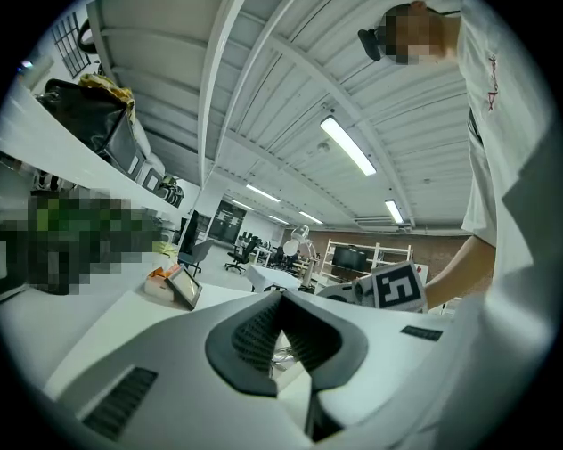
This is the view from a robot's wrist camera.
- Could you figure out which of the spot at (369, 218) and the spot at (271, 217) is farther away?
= spot at (271, 217)
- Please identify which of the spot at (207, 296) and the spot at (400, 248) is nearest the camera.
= spot at (207, 296)
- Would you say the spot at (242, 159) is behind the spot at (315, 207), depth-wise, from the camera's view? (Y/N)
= N
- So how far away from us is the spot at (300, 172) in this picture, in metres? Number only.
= 3.11
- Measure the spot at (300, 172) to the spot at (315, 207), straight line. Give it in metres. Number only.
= 2.01
